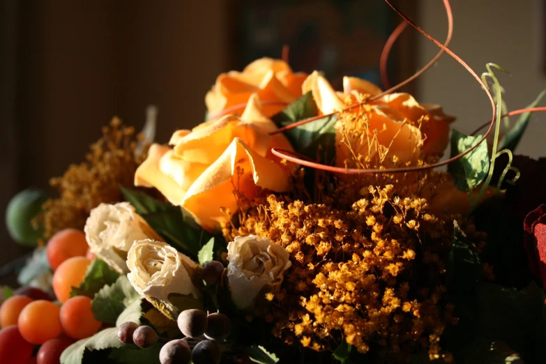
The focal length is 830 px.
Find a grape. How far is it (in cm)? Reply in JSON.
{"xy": [69, 276], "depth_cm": 40.6}
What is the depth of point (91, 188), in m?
0.48
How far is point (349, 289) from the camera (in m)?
0.32
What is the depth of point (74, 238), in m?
0.44
